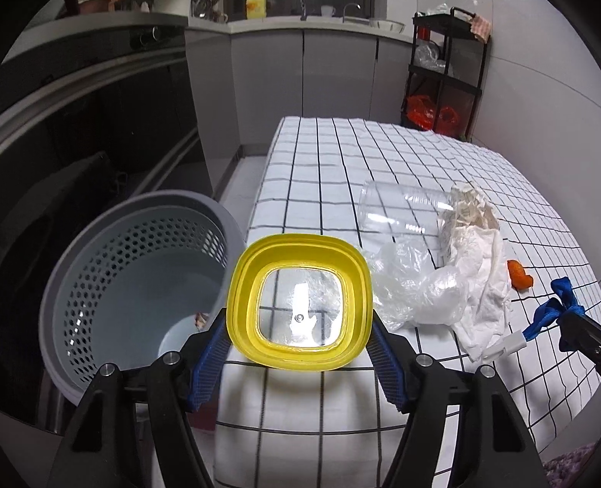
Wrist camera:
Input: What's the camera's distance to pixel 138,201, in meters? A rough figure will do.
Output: 0.26 m
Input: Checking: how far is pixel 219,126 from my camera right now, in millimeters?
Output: 887 mm
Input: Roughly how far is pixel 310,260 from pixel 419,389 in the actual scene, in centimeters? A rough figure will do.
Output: 9 cm
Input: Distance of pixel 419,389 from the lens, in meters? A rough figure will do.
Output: 0.06 m
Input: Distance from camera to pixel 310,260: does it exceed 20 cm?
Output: No
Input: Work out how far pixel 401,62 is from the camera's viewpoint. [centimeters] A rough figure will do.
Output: 84 cm
